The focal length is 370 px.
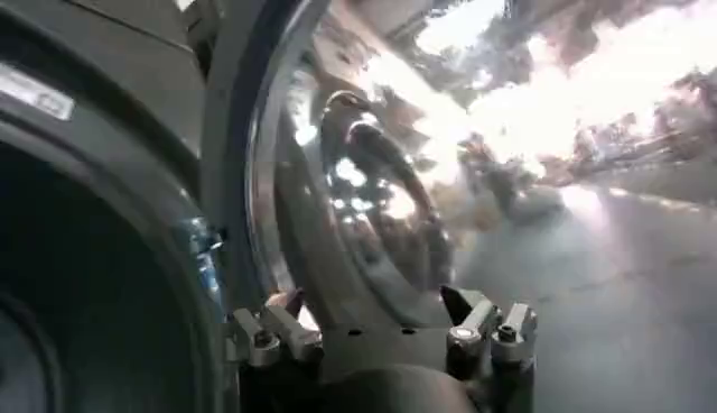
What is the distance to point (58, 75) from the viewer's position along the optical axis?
12.30 inches

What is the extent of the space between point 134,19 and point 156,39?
0.03 m

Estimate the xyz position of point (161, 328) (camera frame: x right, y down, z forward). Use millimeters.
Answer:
(-184, 109, 342)

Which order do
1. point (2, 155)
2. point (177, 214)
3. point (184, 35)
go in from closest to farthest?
1. point (2, 155)
2. point (177, 214)
3. point (184, 35)

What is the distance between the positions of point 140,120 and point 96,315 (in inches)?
7.33

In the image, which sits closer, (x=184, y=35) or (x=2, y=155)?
(x=2, y=155)

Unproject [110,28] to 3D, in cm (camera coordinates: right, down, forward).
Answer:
(-26.2, -19.2, 38.5)

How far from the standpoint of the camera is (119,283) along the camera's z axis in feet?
1.08

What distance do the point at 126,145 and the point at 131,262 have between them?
10.7 cm

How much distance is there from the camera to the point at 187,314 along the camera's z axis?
1.144 feet

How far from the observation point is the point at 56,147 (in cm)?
29.1

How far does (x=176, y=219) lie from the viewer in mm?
353

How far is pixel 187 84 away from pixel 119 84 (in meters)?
0.10

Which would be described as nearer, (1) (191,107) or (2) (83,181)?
(2) (83,181)

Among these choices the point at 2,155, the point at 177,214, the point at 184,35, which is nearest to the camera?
the point at 2,155

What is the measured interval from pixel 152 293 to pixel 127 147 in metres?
0.14

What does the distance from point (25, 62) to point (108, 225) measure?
14.1 cm

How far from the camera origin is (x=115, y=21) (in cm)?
39.7

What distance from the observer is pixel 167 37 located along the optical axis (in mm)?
458

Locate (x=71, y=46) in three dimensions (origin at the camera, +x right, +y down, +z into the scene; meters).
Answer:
(-0.261, -0.149, 0.333)

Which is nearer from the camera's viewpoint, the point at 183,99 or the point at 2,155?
the point at 2,155

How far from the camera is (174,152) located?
374 mm

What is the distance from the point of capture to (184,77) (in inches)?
17.88
